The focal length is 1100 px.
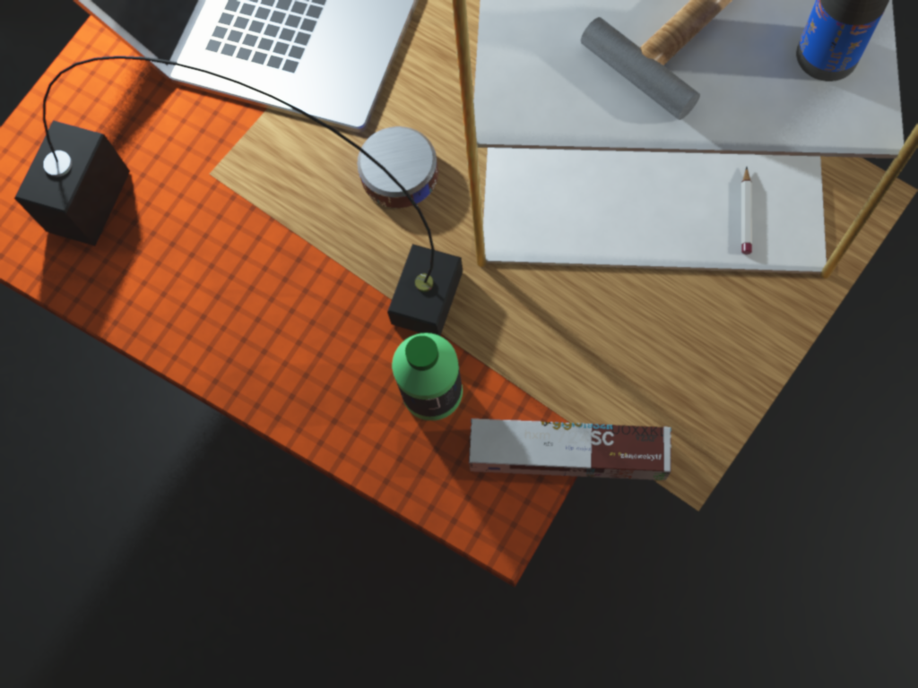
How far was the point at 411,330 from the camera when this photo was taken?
3.723 feet

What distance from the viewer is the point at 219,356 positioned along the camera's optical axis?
3.745ft

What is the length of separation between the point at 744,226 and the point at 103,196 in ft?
2.23

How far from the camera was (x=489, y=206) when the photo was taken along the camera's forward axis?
117.4 cm

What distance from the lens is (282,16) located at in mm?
1261

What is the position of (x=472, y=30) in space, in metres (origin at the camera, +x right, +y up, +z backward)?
(0.016, 0.359, -1.256)

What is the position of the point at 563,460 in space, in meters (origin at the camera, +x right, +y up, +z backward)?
(0.100, -0.111, -1.045)

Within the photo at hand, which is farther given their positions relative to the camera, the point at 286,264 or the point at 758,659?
the point at 758,659

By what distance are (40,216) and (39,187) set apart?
0.129 feet

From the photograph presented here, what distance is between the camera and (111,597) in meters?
1.79

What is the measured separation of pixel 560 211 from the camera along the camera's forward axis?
1.17 m

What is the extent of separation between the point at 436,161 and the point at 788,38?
0.39 meters

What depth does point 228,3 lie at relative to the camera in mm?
1271

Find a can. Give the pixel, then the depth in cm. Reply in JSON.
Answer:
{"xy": [402, 162], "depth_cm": 116.5}

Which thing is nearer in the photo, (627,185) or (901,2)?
(627,185)

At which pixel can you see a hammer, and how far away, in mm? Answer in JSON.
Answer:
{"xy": [654, 54], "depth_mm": 914}

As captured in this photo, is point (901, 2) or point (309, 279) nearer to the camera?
point (309, 279)

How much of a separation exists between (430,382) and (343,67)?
1.392 feet

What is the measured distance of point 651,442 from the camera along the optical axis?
1045 millimetres
